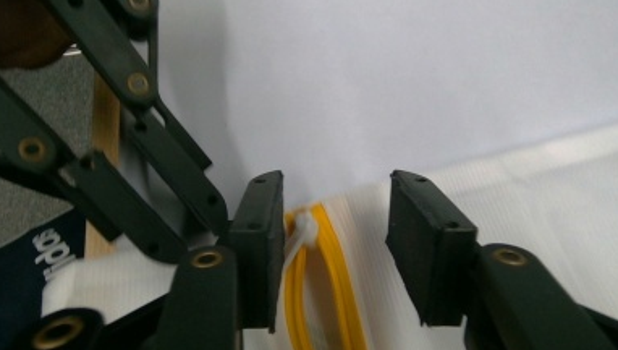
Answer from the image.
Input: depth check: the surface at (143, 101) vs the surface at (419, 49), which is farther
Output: surface at (419, 49)
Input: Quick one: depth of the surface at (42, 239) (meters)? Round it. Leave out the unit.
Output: 0.17
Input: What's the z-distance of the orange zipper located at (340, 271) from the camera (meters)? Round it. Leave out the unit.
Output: 0.11
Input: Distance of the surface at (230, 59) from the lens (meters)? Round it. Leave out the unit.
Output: 0.15
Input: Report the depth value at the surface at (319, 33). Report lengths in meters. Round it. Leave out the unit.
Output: 0.15
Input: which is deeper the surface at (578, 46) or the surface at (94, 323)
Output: surface at (578, 46)
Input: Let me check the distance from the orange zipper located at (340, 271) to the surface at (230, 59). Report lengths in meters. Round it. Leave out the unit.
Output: 0.10
